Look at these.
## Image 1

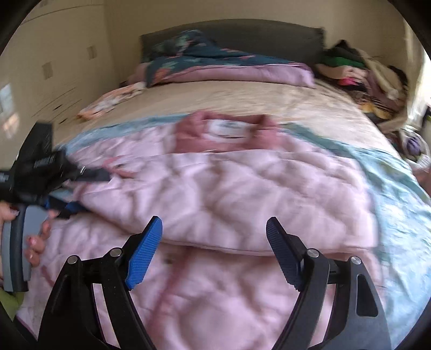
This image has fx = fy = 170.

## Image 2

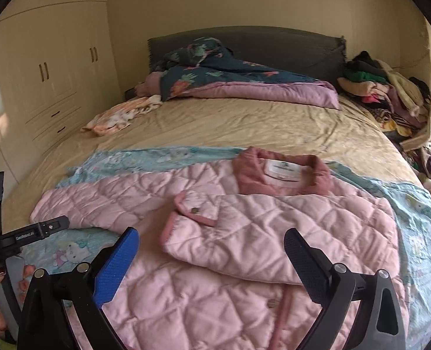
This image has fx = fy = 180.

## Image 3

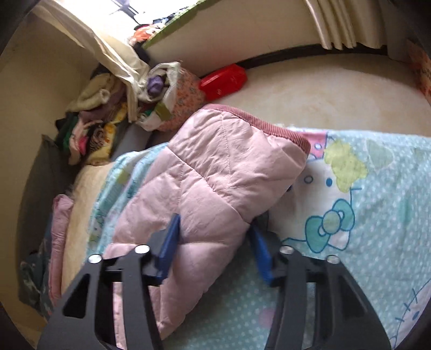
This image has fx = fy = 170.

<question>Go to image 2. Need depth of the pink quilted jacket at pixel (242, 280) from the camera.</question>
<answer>216 mm</answer>
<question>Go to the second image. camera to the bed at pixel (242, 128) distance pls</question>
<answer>665 mm</answer>
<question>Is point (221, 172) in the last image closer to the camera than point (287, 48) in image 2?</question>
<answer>yes</answer>
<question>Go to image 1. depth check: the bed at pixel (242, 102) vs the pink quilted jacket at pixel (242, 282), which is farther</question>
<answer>the bed</answer>
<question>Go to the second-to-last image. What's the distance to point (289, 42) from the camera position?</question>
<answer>1269 mm</answer>
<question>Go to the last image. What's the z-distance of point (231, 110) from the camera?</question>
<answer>126 mm</answer>
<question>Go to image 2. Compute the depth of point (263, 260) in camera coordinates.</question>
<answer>213 mm</answer>
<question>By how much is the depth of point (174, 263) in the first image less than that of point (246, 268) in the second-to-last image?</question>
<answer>52 mm</answer>
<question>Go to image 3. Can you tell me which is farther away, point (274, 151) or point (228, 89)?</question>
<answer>point (228, 89)</answer>
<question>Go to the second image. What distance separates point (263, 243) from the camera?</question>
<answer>234 mm</answer>
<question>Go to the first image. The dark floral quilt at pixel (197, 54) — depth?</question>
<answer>1021 mm</answer>
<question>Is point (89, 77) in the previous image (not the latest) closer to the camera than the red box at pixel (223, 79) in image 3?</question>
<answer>no</answer>
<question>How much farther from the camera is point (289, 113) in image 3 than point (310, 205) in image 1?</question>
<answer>510 mm</answer>
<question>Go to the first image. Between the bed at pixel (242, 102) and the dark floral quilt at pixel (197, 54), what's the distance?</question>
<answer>826 mm</answer>
